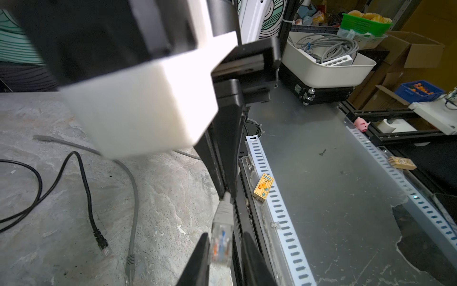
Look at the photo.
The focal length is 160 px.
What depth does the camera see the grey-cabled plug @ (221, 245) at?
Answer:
3.4 in from the camera.
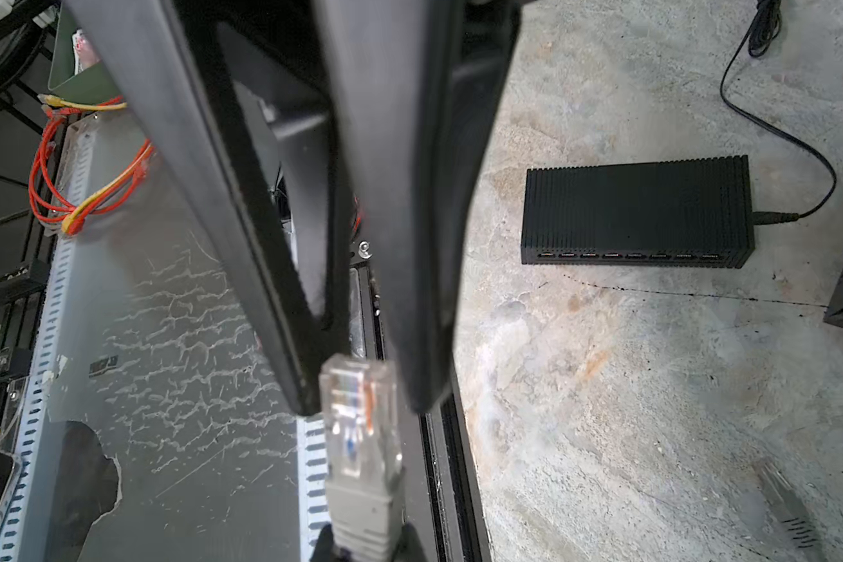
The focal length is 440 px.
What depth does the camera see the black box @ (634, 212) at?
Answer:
12.0 in from the camera.
